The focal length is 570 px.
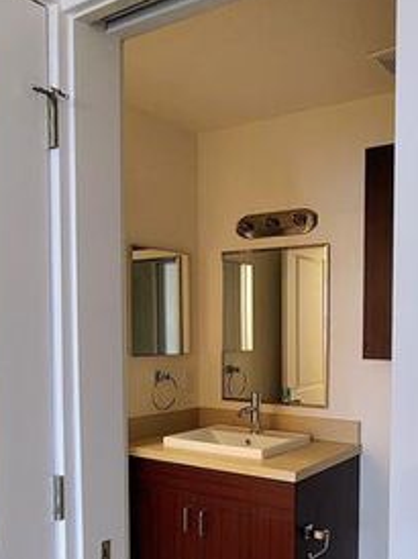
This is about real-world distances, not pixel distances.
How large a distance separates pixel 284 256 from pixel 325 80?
31.7 inches

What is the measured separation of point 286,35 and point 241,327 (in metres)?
1.37

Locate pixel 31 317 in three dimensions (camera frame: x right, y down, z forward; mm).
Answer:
(-342, 83, 1160)

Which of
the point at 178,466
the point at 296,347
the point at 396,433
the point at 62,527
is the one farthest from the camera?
the point at 296,347

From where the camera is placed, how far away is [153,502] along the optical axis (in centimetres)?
244

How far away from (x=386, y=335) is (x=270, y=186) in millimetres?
1034

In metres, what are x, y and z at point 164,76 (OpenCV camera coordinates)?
(-0.17, -0.82, 2.58)

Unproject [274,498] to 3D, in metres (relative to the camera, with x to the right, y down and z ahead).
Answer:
(0.25, 0.85, 2.07)

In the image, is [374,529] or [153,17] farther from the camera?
[374,529]

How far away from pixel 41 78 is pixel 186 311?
194cm

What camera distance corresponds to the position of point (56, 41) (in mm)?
1261

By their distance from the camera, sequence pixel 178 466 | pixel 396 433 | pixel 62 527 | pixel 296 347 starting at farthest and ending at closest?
pixel 296 347, pixel 178 466, pixel 62 527, pixel 396 433

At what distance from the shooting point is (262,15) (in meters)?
2.03

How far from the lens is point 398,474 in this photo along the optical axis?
77cm

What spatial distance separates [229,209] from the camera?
312cm

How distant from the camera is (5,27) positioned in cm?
118

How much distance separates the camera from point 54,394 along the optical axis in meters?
1.18

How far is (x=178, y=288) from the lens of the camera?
3.06 m

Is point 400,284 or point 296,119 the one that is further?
point 296,119

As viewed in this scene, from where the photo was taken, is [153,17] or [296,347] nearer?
[153,17]

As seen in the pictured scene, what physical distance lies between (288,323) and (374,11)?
139 cm

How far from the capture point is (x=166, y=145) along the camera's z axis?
10.3 feet

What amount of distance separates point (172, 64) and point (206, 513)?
1.82 m
